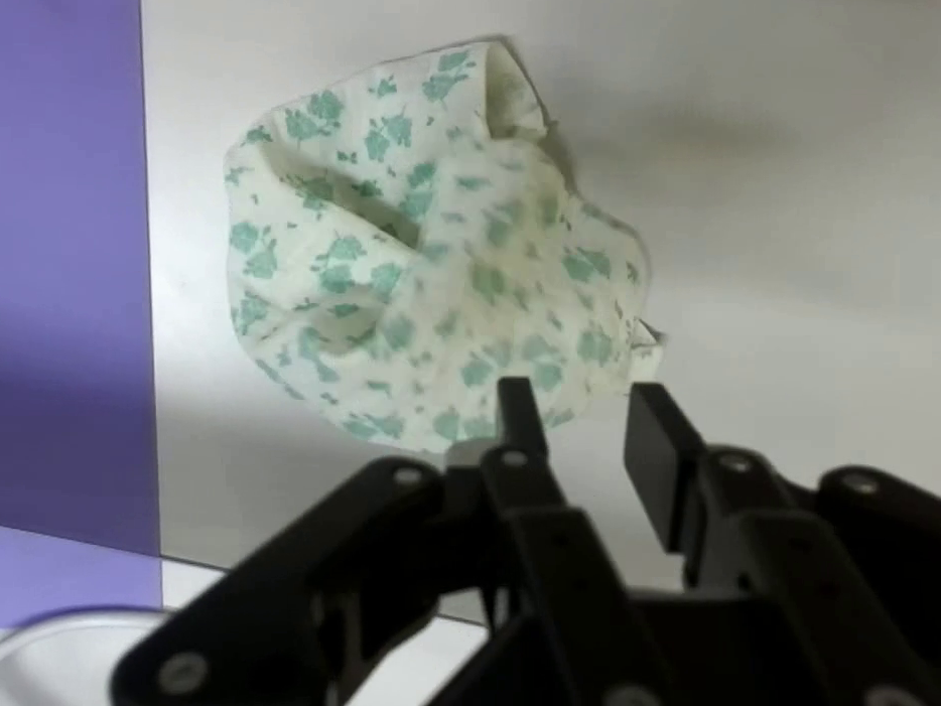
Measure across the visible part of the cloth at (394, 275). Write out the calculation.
True span ≈ 16.8 cm
Edges: (240, 340), (579, 199)
Span in the image = √((579 − 240)² + (340 − 199)²) = 367 px
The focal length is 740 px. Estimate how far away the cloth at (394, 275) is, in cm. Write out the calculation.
Distance from the camera = focal length × true span ÷ span in the image = 740 × 16.8 ÷ 367 = 33.9 cm
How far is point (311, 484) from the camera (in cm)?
37.2
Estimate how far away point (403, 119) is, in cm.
32.9
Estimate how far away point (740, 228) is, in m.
0.37
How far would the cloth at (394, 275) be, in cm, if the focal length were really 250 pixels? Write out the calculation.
Distance from the camera = focal length × true span ÷ span in the image = 250 × 16.8 ÷ 367 = 11.4 cm
